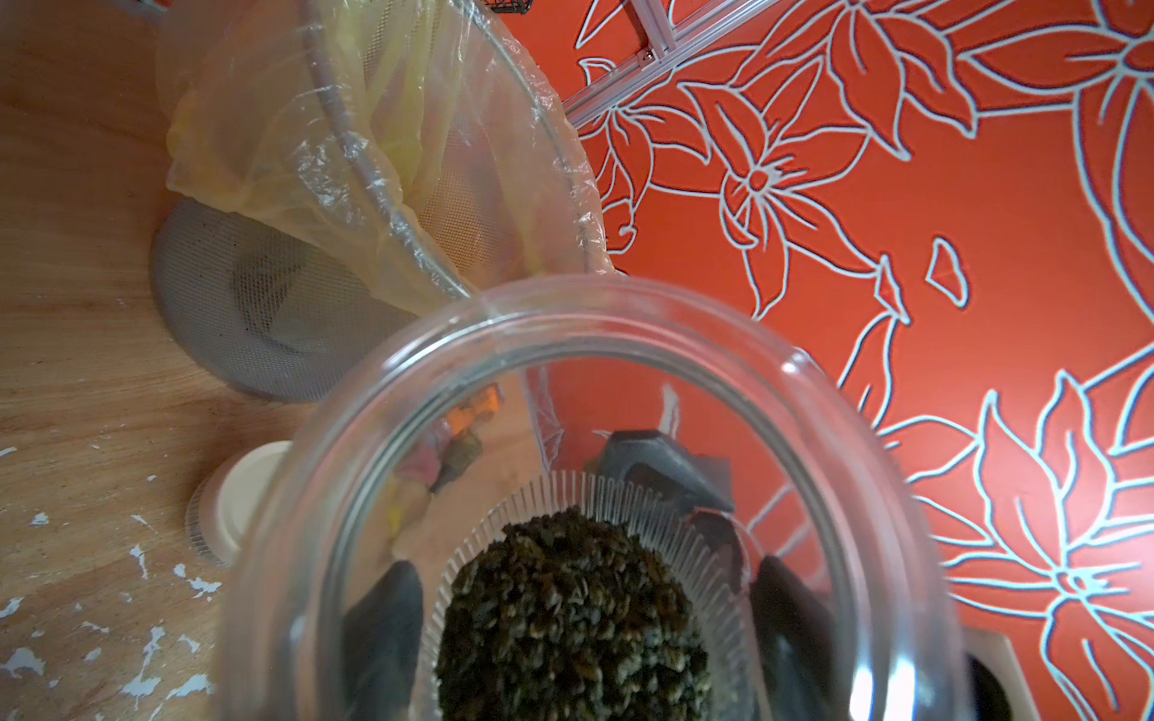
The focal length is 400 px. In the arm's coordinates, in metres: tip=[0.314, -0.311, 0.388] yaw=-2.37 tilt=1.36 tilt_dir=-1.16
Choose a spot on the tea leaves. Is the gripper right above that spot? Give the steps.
Tea leaves: at (568, 623)
Where the gripper would land: (58, 655)
Offset right in the picture ~ -0.018 m, ignoring height (the point only appears right of the landing spot because of the viewpoint)
Offset up in the picture ~ -0.012 m, ignoring height (the point only appears above the landing spot because of the viewpoint)
Picture right, in the arm's axes = (cos(yaw), sin(yaw)) = (cos(-2.37), sin(-2.37)) = (-0.717, -0.697)
Picture up, in the arm's axes = (-sin(yaw), cos(yaw)) = (0.697, -0.717)
Move = offset right * picture right + offset up * picture up = -0.018 * (-0.717, -0.697) + (-0.012) * (0.697, -0.717) = (0.005, 0.021) m
New position = tip + move = (0.314, -0.311) + (0.005, 0.021) = (0.319, -0.290) m
Length of the move = sqrt(0.005**2 + 0.021**2) = 0.022 m
Lined up (within 0.02 m)? 0.022 >= 0.02, so no
